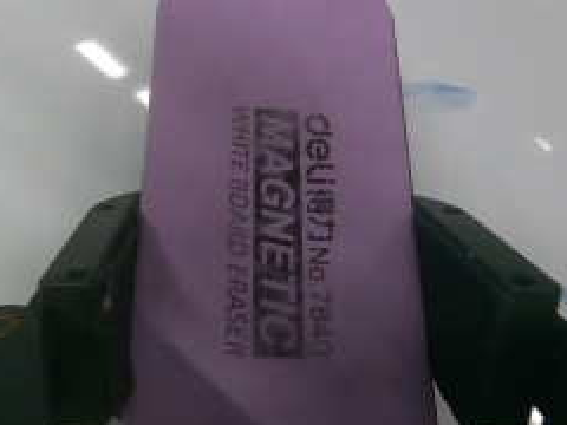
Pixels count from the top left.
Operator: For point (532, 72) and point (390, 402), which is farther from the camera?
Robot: point (532, 72)
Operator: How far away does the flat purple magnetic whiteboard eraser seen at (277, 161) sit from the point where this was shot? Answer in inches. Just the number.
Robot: 3.3
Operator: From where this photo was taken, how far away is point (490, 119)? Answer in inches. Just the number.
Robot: 5.8
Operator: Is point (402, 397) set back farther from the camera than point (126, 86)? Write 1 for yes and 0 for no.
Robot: 0
